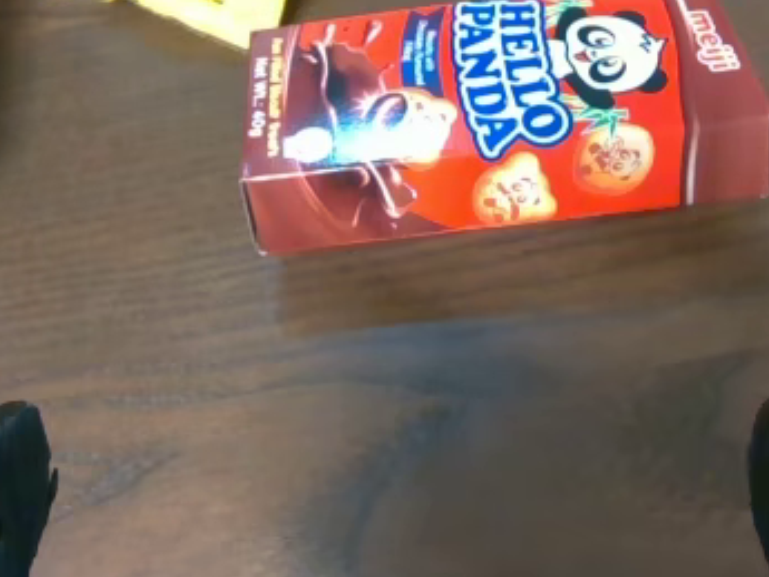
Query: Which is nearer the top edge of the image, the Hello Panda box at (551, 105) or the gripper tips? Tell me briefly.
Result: The Hello Panda box at (551, 105) is nearer the top of the image than the gripper tips.
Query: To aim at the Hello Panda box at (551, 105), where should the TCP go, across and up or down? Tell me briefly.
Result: Adjust 4.3 centimeters to the right and 1.2 centimeters up.
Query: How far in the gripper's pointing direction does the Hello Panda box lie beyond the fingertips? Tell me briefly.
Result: That'd be 11.2 centimeters.
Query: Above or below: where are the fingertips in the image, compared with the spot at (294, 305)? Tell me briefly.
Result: The fingertips appear below the spot at (294, 305) in the image.
